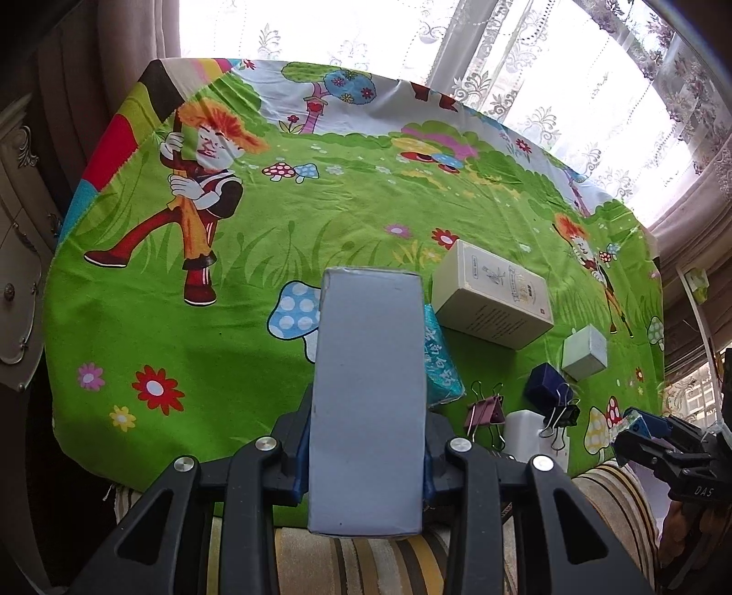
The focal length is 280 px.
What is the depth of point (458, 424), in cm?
18.7
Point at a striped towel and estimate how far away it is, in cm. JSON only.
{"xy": [306, 550], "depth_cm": 11.1}
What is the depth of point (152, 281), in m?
0.17
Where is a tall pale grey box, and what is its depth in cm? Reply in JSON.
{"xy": [369, 387], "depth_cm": 8.2}
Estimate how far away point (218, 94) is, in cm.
24.4
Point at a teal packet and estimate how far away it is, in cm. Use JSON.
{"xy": [446, 387], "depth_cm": 16.6}
